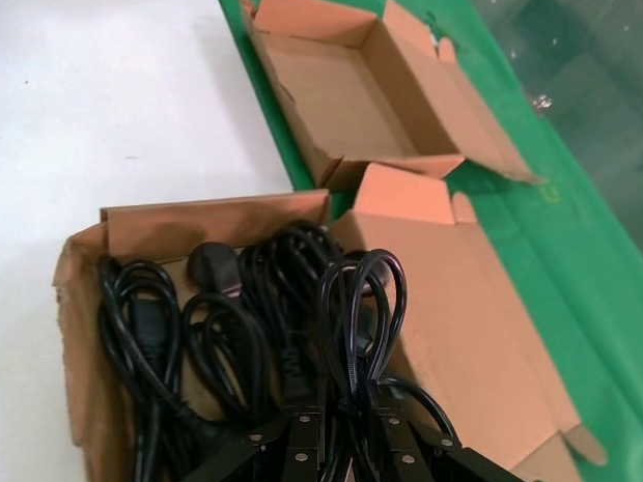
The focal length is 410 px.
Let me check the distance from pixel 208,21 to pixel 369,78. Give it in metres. They're about 0.217m apart.
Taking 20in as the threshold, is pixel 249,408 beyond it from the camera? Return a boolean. False
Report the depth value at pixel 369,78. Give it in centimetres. Approximately 55.6cm.
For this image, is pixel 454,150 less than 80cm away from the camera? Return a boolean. True
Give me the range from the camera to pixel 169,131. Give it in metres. 0.371m, roughly.
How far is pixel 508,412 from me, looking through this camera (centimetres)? Around 34.6cm.
